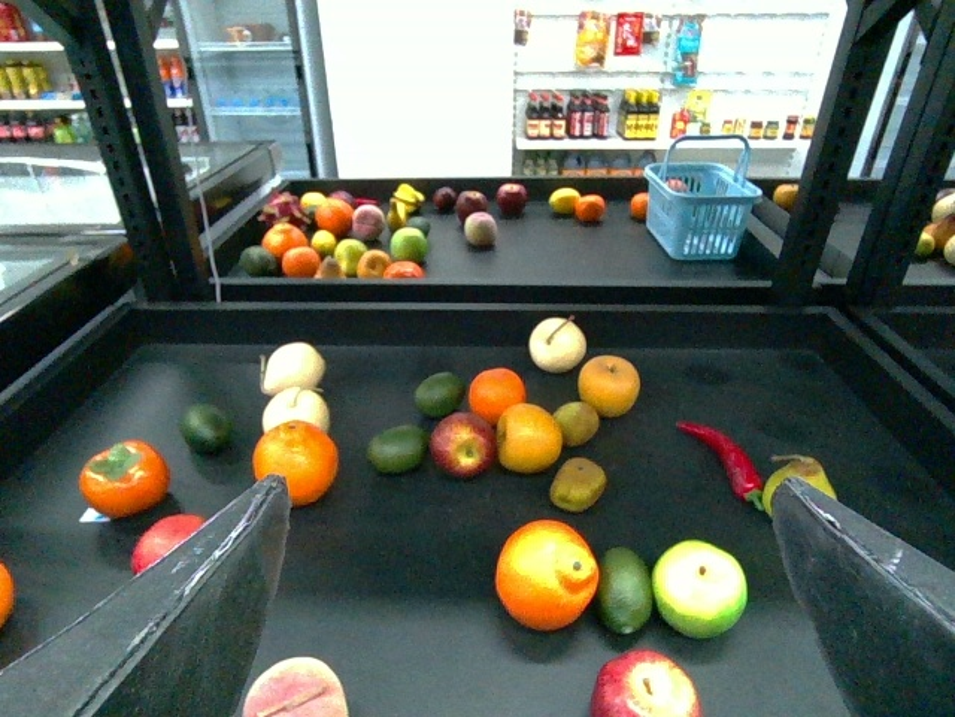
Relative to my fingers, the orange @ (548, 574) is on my right.
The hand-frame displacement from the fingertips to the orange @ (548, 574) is 5.2 cm right, 34.4 cm down and 27.9 cm forward.
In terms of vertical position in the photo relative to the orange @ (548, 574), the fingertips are further up.
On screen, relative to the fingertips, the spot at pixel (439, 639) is lower.
